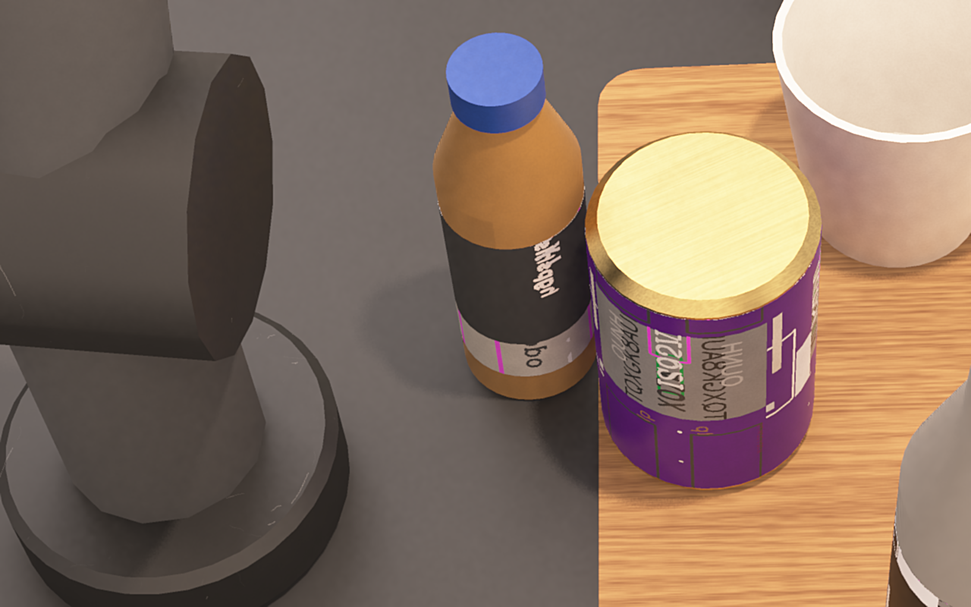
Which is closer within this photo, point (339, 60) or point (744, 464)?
point (744, 464)

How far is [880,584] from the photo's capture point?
2.477ft

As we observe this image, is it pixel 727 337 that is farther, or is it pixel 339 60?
pixel 339 60

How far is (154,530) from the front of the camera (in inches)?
29.67

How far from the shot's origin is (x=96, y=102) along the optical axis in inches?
24.31

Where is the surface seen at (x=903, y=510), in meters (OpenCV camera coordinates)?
(0.113, 0.056, 0.618)

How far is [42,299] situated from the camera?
25.07 inches

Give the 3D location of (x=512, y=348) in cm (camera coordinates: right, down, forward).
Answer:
(0.9, 1.6, 78.5)

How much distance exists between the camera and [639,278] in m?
0.701

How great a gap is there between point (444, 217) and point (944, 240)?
192 millimetres

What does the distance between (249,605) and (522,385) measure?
0.123 m

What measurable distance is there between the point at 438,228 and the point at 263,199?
174 millimetres

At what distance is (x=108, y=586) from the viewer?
0.747 m

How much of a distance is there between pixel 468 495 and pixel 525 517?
2.2 centimetres

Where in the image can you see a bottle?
(514,222)

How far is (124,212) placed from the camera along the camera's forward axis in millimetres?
620

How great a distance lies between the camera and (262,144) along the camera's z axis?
27.09 inches

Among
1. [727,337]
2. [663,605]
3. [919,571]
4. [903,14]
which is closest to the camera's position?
[919,571]
